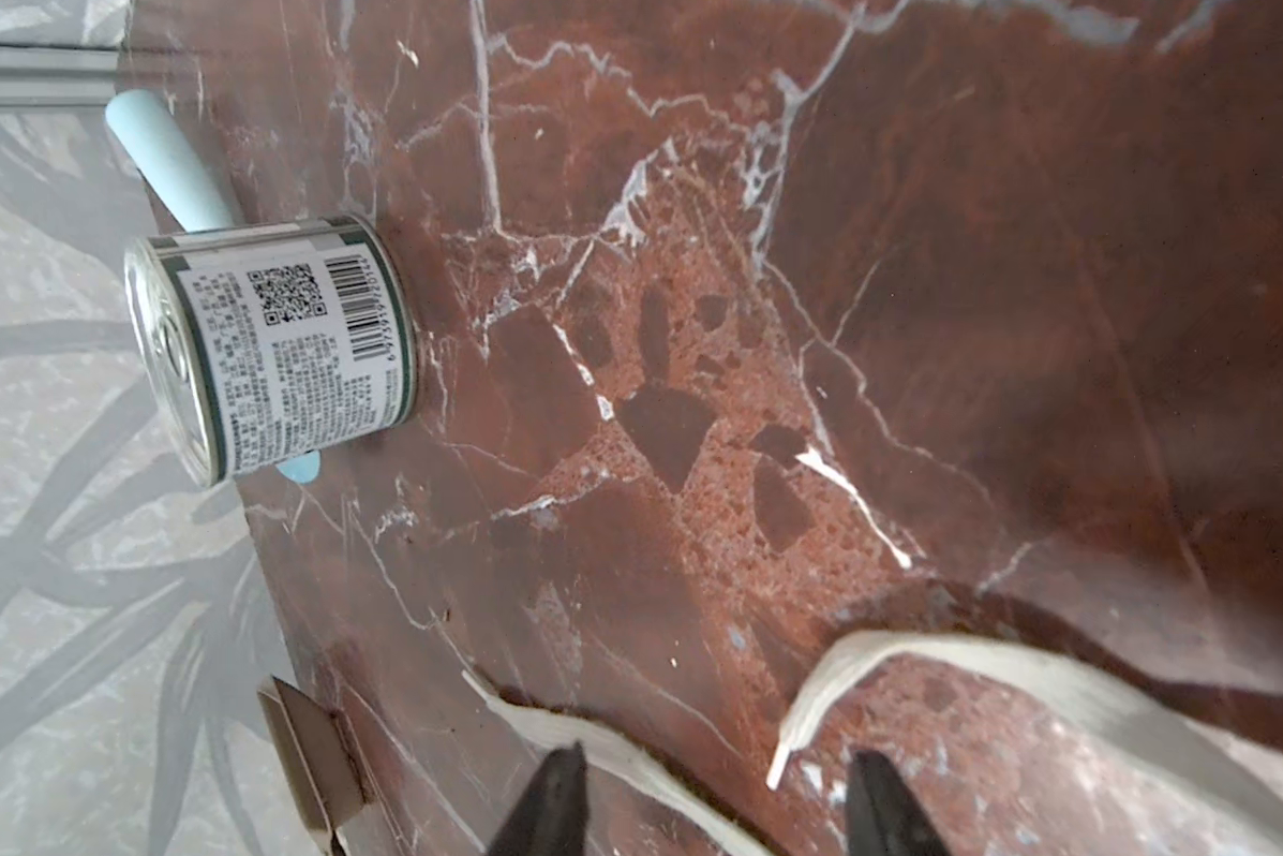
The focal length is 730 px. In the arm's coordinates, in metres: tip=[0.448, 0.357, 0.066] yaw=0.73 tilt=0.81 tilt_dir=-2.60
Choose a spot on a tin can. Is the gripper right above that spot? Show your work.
Tin can: pixel (272, 321)
Spot straight below the gripper: (907, 604)
Gap right in the picture ≈ -0.186 m
Gap up in the picture ≈ 0.022 m
Picture right, in the arm's axes = (cos(yaw), sin(yaw)) = (cos(0.73), sin(0.73)) = (0.745, 0.667)
Picture up, in the arm's axes = (-sin(yaw), cos(yaw)) = (-0.667, 0.745)
Move = gap right × picture right + gap up × picture up = -0.186 × (0.745, 0.667) + 0.022 × (-0.667, 0.745) = (-0.153, -0.108) m
Target = tip + move = (0.448, 0.357) + (-0.153, -0.108) = (0.295, 0.249) m
Length of the move = √((-0.153)² + (-0.108)²) = 0.187 m
Lined up (within 0.02 m)? 0.187 ≥ 0.02, so no
